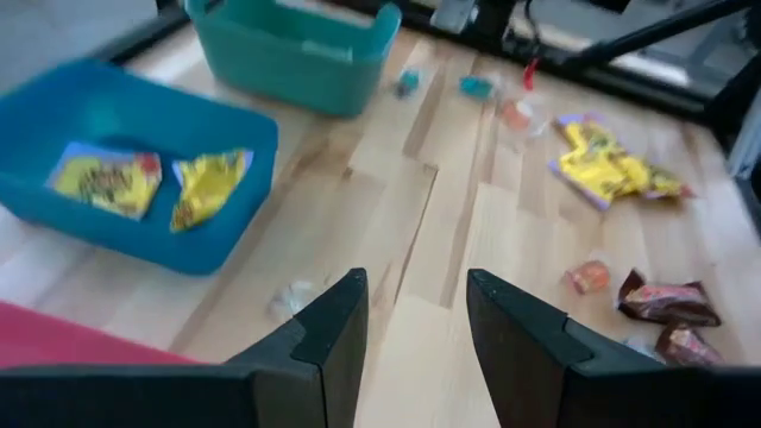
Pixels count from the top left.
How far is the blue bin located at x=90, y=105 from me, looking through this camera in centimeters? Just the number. 32.5
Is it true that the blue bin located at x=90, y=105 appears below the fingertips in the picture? no
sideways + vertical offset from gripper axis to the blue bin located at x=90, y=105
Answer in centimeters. 26.1 to the left / 3.5 up
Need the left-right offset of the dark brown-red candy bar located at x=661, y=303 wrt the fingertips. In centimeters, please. 21.7 to the right
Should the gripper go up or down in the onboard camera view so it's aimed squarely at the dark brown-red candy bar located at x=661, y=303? down
